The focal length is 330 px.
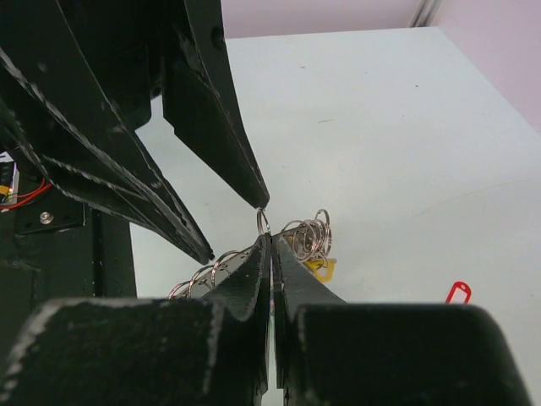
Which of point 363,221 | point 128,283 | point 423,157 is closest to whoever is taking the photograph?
point 128,283

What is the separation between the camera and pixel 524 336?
1.262 ft

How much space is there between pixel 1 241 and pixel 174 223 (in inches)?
13.97

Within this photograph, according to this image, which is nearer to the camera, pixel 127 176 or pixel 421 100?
pixel 127 176

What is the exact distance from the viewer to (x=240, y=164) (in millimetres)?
158

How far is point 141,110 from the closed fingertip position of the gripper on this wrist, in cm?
9.7

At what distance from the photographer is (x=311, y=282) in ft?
0.301

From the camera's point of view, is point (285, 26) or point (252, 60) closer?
point (252, 60)

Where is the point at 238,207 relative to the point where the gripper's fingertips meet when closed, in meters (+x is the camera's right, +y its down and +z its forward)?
(-0.045, -0.014, 0.284)

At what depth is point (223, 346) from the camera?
0.039 m

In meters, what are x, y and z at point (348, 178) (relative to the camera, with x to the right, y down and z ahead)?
(0.108, -0.039, 0.482)

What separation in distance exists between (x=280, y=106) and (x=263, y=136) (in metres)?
0.076

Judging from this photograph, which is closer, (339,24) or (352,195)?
(352,195)

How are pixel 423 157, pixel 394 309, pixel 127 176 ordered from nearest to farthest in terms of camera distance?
pixel 394 309 → pixel 127 176 → pixel 423 157

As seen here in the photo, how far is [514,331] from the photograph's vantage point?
0.387m

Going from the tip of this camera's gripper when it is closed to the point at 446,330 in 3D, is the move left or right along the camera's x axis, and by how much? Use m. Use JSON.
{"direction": "right", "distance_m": 0.018}

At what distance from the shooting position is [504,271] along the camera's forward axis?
16.87 inches

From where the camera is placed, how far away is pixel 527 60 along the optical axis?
577 mm

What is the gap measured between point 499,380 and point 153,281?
38.1 centimetres

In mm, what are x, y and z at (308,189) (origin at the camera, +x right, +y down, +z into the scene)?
(48, -23, 463)

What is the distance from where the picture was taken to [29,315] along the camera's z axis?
1.089ft

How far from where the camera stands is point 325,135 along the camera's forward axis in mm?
523

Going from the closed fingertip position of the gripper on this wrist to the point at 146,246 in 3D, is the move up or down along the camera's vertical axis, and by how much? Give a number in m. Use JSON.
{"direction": "down", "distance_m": 0.032}

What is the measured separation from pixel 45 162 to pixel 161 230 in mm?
55

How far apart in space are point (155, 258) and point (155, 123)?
217 mm

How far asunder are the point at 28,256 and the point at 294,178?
0.335 metres

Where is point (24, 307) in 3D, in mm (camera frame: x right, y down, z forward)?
(-256, 104, 335)
